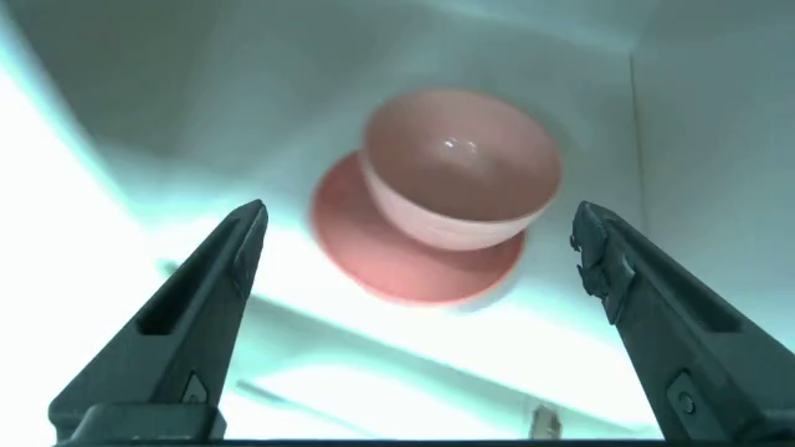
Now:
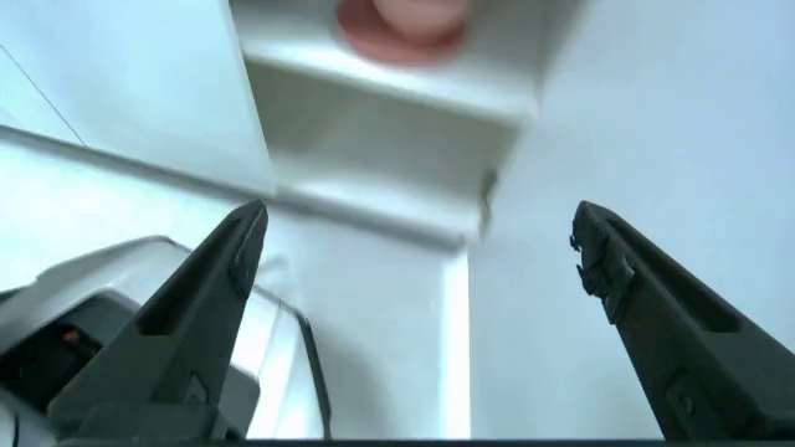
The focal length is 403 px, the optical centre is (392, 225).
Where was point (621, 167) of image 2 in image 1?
out of view
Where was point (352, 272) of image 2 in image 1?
out of view
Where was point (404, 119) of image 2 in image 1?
hidden
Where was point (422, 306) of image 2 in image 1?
out of view
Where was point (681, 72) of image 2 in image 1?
out of view
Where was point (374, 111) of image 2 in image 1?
hidden
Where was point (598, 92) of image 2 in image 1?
out of view
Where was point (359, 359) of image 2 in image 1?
out of view
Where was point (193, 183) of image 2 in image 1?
hidden
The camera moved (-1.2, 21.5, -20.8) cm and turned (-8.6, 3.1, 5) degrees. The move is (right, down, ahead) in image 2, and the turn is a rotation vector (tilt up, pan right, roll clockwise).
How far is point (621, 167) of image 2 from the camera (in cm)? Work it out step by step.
Match in image 1: out of view, so can't triangulate
Estimated depth ≈ 26.1 cm
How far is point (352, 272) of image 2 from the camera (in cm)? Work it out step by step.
Match in image 1: out of view, so can't triangulate
Estimated depth ≈ 76.7 cm
